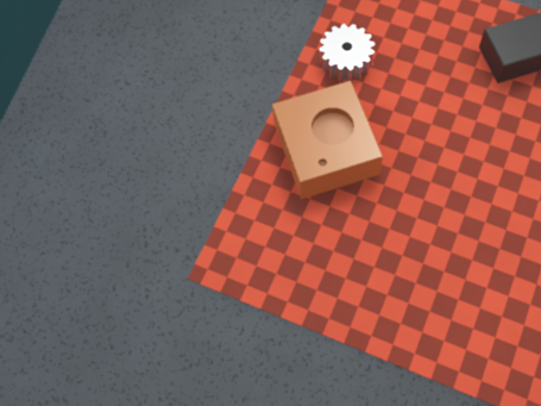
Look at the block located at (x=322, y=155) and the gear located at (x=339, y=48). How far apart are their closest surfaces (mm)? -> Approx. 19 millimetres
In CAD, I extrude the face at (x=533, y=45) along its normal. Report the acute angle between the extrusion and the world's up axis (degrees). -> Approx. 0 degrees
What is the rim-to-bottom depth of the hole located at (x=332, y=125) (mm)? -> Approx. 9 millimetres
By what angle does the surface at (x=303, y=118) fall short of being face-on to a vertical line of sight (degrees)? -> Approx. 0 degrees
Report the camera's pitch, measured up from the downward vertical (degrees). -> Approx. 24 degrees
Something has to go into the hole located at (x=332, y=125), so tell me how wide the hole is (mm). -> Approx. 34 millimetres
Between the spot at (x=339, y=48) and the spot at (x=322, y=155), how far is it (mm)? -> Approx. 112 millimetres
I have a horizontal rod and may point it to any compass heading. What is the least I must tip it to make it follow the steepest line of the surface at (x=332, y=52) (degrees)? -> Approx. 2 degrees
